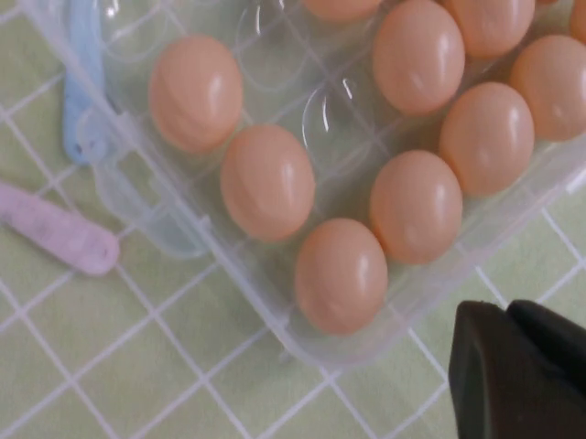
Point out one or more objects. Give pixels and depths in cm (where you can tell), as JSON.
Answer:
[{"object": "pale blue clasp", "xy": [83, 82]}, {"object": "pink plastic knife", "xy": [55, 233], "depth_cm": 27.7}, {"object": "egg box", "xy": [138, 175], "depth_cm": 28.7}]

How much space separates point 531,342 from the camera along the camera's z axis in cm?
9.6

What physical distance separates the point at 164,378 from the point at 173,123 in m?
0.125

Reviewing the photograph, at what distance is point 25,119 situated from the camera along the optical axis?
0.286 metres

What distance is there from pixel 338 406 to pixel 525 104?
173mm

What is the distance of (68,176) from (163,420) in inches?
5.16

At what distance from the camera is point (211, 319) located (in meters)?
0.284

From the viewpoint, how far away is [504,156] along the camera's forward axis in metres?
0.258

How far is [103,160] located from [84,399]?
0.119 metres

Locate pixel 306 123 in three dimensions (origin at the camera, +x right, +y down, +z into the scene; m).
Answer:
(0.006, -0.053, 0.294)

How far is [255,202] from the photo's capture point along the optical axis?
0.818 ft

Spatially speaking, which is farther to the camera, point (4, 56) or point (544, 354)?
point (4, 56)

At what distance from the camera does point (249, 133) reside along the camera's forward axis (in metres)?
0.263

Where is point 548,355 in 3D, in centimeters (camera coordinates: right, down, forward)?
(4.2, 2.1, 9.2)

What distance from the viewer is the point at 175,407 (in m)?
0.278

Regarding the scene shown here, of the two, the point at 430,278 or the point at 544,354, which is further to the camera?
the point at 430,278

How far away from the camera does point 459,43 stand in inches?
10.43

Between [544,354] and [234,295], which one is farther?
[234,295]
